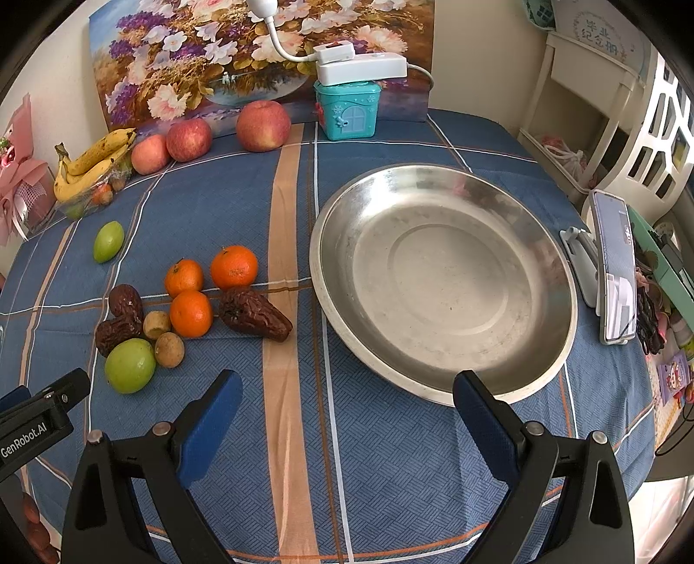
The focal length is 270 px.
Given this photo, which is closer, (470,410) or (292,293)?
(470,410)

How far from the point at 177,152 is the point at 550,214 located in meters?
0.518

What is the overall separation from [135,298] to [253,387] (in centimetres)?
13.7

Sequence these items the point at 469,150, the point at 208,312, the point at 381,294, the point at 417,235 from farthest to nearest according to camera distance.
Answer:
the point at 469,150 → the point at 417,235 → the point at 381,294 → the point at 208,312

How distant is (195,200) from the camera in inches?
10.03

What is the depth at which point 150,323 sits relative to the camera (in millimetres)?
167

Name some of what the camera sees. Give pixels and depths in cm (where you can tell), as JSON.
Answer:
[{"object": "teal box", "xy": [347, 111], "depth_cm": 27.7}, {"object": "large empty steel plate", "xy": [443, 278], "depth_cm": 20.8}, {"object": "orange", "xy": [191, 313], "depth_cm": 16.4}, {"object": "phone stand", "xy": [612, 269]}]

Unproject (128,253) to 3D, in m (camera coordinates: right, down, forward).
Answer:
(-0.247, -0.050, 0.225)

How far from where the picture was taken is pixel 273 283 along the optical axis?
0.205 m

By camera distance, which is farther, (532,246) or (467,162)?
(467,162)

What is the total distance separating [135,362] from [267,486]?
0.126 metres

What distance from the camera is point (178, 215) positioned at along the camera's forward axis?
24.5 cm

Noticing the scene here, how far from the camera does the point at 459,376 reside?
3.84 inches

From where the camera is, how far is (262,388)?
0.165 meters

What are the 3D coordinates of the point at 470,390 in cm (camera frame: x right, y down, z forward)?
(4.7, 3.5, 8.8)

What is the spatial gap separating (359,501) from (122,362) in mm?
188

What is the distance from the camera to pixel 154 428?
0.199 ft

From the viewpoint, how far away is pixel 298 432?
151mm
